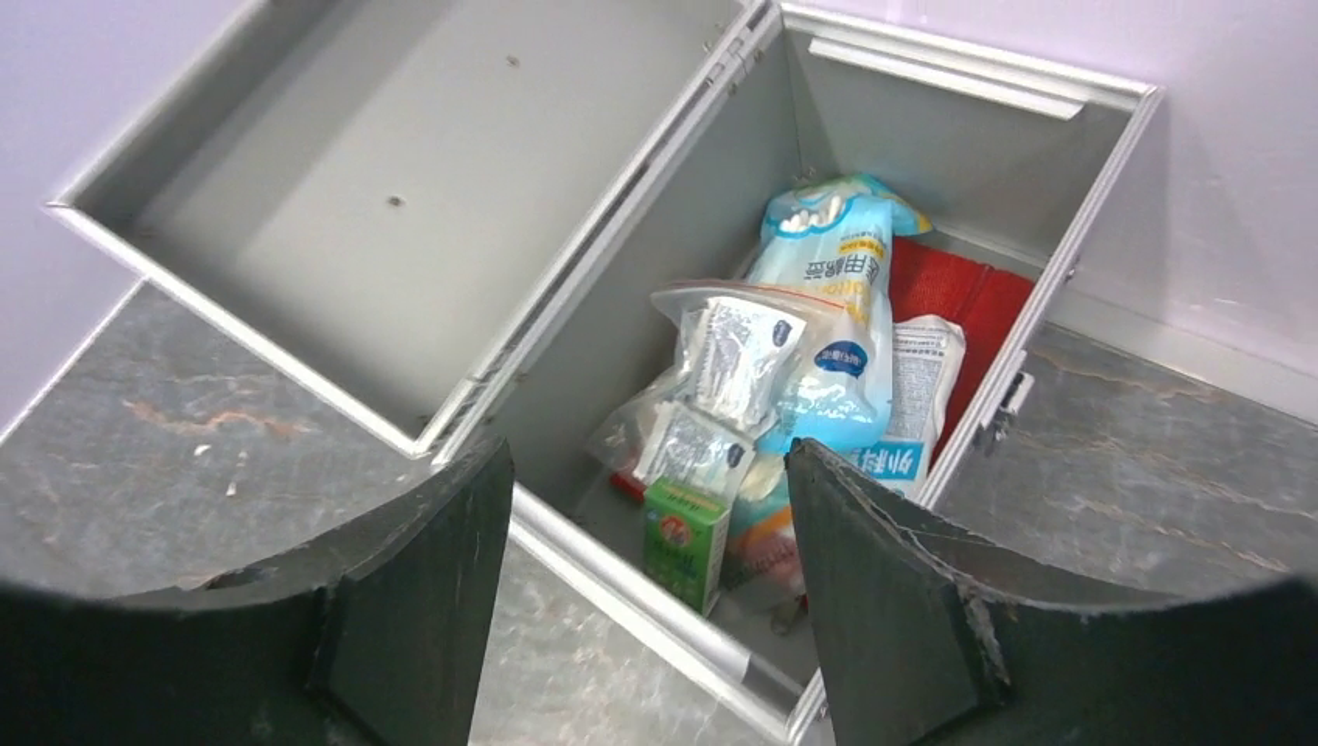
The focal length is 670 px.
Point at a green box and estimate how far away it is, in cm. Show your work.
Position in the image: (684, 513)
Edge pixels: (646, 540), (723, 551)
Span in pixels = sqrt((723 - 646)^2 + (551 - 540)^2) = 78 px
Physical span: about 3.5 cm
Depth = focal length * physical span / span in pixels = 670 * 3.5 / 78 = 30.1 cm
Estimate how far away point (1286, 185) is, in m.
0.234
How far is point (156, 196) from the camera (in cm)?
26.4
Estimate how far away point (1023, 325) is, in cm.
21.6
